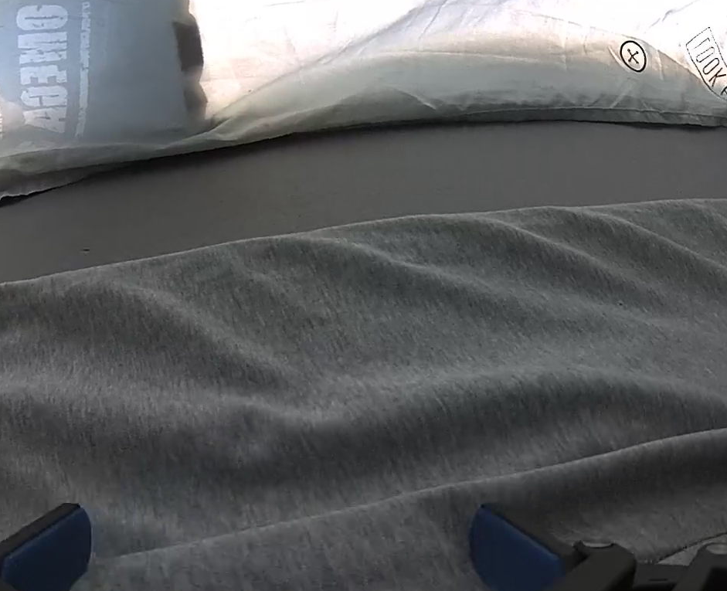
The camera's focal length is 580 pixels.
what is distance of point column 385, row 162 to the camera
Answer:
34.2 cm
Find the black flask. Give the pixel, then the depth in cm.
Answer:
I can't answer that: there isn't a black flask in the photo.
how far is it point column 95, row 486 to the grey knit garment near column 282, row 383
Answer:
7.2 cm
From point column 588, row 163, how far is point column 668, row 193?
Answer:
5.8 cm
